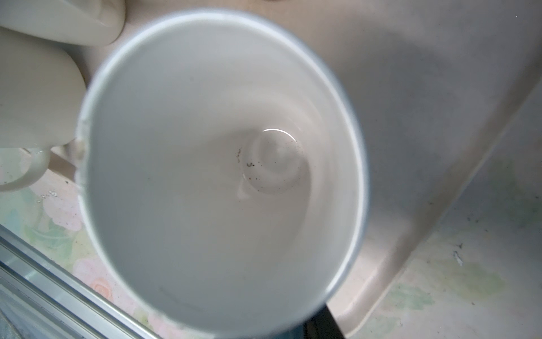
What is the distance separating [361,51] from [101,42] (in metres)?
0.20

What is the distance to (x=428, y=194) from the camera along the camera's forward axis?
137mm

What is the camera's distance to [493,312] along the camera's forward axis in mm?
143

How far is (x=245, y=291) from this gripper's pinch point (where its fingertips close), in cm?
3.0

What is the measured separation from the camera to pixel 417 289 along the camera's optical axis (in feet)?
0.49

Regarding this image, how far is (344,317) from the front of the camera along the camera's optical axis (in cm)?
15.9

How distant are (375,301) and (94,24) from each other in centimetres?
28.7

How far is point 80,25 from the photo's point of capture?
0.13 metres

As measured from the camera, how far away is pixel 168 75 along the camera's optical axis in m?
0.06

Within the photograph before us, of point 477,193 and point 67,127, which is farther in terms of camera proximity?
point 67,127

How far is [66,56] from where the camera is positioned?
0.16 m

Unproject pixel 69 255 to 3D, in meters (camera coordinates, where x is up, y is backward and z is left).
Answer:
(-0.080, -0.205, 0.221)

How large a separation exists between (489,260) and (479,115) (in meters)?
0.10

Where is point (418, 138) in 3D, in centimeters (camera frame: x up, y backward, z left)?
(2.5, -13.3, -10.1)

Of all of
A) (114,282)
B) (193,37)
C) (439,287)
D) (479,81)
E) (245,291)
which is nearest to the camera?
(193,37)

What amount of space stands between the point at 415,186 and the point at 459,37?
92mm

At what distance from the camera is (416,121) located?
0.433 feet

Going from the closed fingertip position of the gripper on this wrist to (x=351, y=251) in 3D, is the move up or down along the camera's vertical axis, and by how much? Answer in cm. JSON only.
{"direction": "up", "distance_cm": 3.2}

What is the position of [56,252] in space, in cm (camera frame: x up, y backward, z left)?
(-7.8, -20.8, 23.8)

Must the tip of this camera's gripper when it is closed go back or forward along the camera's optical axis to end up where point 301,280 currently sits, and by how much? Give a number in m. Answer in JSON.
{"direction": "back", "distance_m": 0.030}

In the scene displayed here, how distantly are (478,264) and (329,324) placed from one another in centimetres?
15.4

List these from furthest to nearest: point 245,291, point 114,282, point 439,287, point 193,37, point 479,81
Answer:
point 114,282 > point 439,287 > point 479,81 > point 245,291 > point 193,37

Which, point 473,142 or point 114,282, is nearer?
point 473,142

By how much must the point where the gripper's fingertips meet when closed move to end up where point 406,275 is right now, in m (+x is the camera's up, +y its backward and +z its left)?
(-0.022, -0.054, -0.103)

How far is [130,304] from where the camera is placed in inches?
7.89

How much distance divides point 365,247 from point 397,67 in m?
0.12

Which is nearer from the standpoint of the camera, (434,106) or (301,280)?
(301,280)
